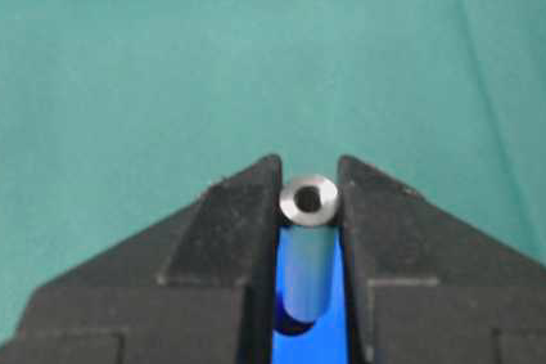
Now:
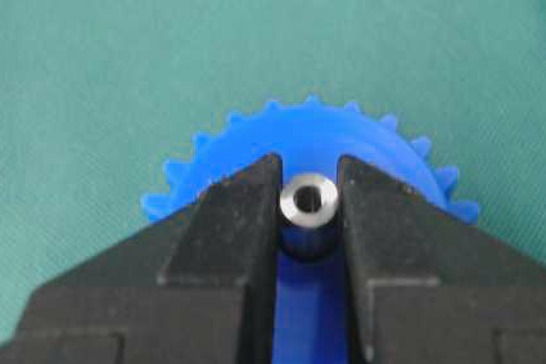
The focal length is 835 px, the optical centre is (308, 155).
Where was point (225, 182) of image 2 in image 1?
on the gripper
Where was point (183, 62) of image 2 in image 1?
[193, 161]
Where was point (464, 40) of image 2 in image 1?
[424, 142]
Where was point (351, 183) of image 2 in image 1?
on the gripper
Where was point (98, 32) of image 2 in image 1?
[123, 136]
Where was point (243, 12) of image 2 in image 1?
[243, 119]
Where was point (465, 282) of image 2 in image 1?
on the gripper
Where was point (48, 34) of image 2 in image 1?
[82, 138]
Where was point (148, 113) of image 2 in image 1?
[165, 204]
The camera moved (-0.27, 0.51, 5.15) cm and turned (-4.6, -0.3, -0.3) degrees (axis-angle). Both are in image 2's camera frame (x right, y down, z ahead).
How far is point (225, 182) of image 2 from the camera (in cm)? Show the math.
In image 1: it moves with the camera, so can't triangulate
Estimated depth ≈ 13.6 cm
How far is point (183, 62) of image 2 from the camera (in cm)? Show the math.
In image 1: (193, 161)
Lens distortion: small
Corrected for the turn = (193, 161) rotated by (4.6, 0.3, 0.3) degrees = (197, 93)
Shift in y = 93 − 62 = 31 px
Pixels from centre = 93 − 155 = -62 px
Depth = (focal length × move down − pixels from centre × move ahead) ÷ shift = (835 × 0.51 − (-62) × 5.15) ÷ 31 = (425.85 − (-319.3)) ÷ 31 = 745.15 ÷ 31 = 24.0 cm
